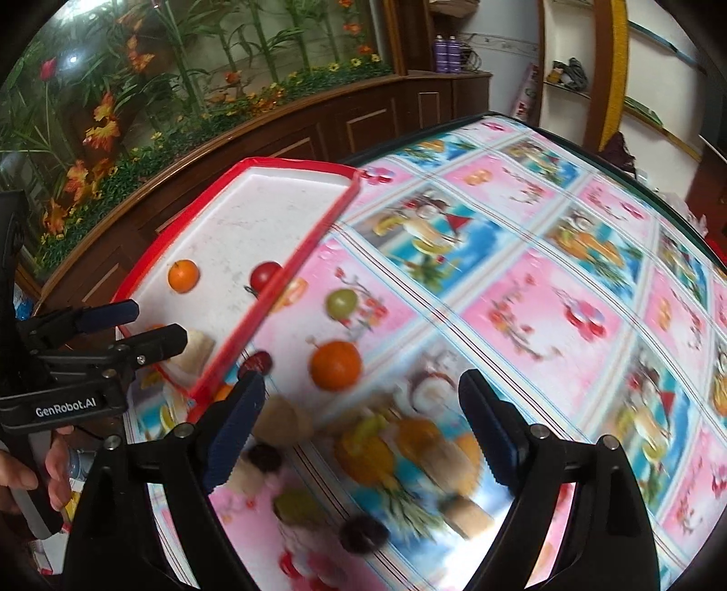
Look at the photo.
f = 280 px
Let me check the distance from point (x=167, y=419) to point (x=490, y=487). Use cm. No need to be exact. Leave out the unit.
25
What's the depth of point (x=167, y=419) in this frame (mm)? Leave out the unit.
180
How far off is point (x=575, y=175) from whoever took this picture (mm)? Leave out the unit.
315
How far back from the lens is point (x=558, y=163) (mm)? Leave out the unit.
337
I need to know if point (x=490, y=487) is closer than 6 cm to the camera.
no
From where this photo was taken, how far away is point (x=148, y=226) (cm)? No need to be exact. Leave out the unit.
71
